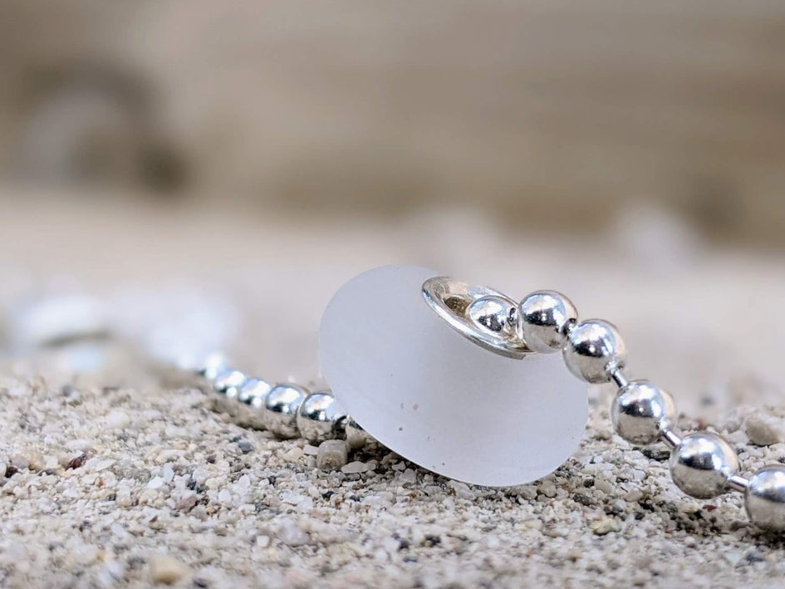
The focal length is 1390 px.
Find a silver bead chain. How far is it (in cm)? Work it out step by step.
Pixel: (274, 404)
Edge pixels: (175, 369), (365, 438)
Apparent size = √((365 - 175)² + (438 - 369)²) = 202 px
True size ≈ 1.2 cm
Depth = focal length × true size / apparent size = 1390 × 1.2 / 202 = 8.3 cm
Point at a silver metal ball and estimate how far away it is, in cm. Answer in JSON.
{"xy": [703, 465], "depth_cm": 6.9}
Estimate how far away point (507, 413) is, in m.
0.074
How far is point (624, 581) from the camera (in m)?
0.065
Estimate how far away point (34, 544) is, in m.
0.067
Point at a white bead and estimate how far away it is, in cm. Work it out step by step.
Pixel: (446, 385)
Edge pixels: (324, 314), (567, 457)
Apparent size = √((567 - 324)² + (457 - 314)²) = 282 px
True size ≈ 1.5 cm
Depth = focal length × true size / apparent size = 1390 × 1.5 / 282 = 7.4 cm
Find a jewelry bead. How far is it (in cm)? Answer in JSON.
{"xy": [777, 498], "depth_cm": 6.7}
